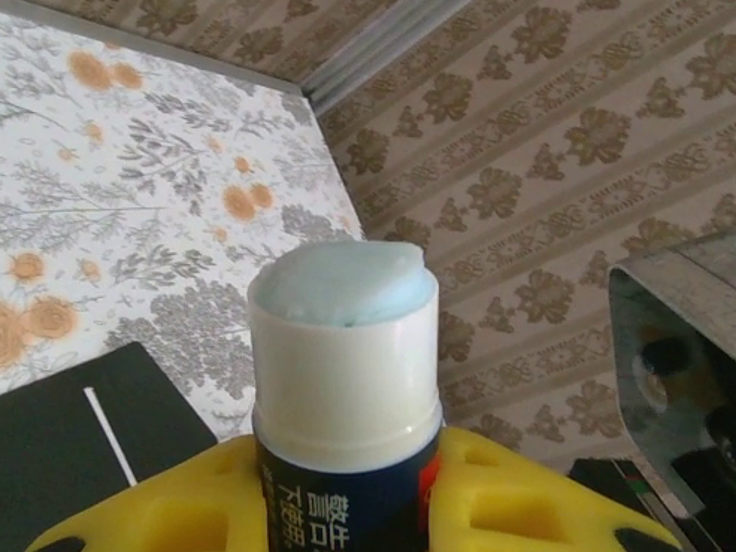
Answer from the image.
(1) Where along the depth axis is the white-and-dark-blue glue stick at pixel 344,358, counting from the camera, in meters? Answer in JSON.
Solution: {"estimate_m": 0.064}
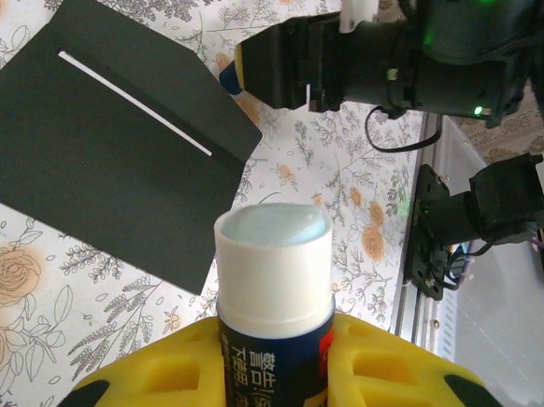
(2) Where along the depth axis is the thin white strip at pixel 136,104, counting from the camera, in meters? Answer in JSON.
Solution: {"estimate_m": 0.270}
